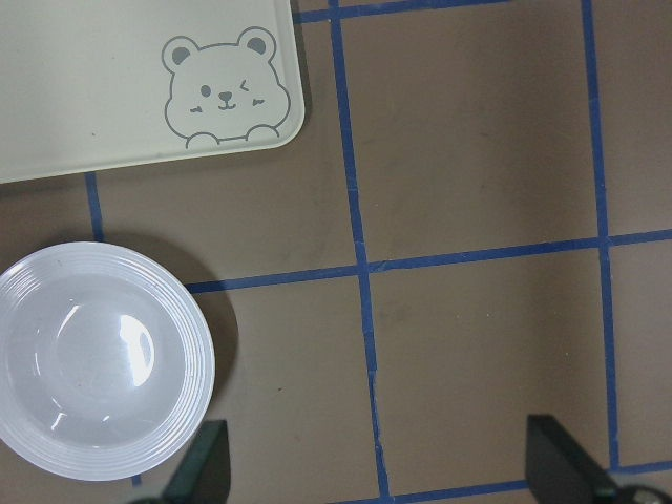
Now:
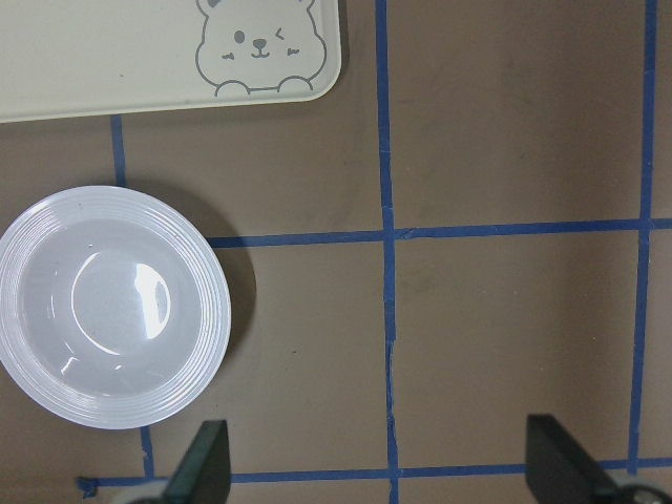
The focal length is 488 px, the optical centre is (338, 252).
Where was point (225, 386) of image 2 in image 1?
hidden
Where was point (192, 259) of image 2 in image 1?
[173, 308]
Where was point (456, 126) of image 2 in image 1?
[418, 162]
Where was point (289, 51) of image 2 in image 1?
[254, 102]
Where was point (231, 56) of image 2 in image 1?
[199, 109]
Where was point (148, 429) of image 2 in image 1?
[140, 478]
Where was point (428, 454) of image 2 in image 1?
[418, 479]
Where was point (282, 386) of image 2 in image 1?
[270, 424]
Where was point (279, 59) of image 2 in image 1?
[246, 109]
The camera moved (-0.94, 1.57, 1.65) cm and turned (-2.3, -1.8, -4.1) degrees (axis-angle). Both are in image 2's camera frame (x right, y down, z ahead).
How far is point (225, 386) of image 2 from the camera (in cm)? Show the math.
Same point in image 1: hidden, so can't triangulate
Estimated depth ≈ 47.9 cm
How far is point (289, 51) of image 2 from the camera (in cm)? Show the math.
Same point in image 1: (254, 102)
Lens distortion: small
With the camera's turn undone = (254, 102) rotated by (2.3, 1.8, 4.1) degrees = (280, 76)
Disparity in y = 76 - 51 = 25 px
Pixels from centre = 76 - 252 = -176 px
Depth = (focal length · move down - pixels from centre · move ahead) / disparity = (488 · 1.57 - (-176) · 1.65) / 25 = (766.16 - (-290.4)) / 25 = 1056.56 / 25 = 42.3 cm
